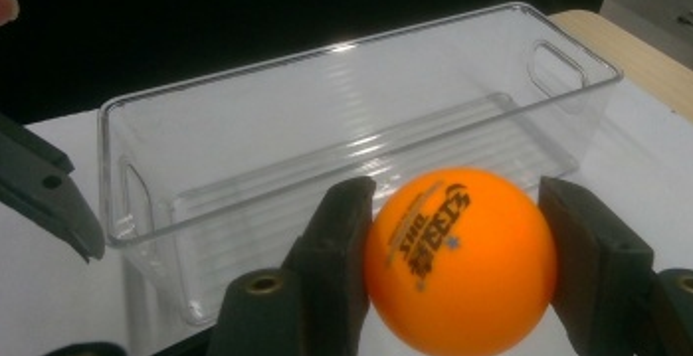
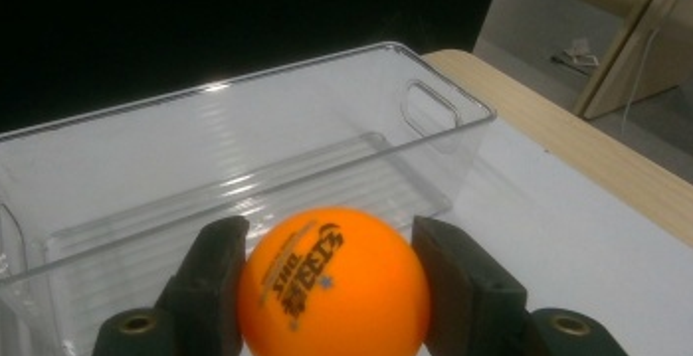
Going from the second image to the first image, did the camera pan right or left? left
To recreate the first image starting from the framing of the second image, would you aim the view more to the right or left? left
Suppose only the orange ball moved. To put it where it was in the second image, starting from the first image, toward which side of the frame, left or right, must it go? left
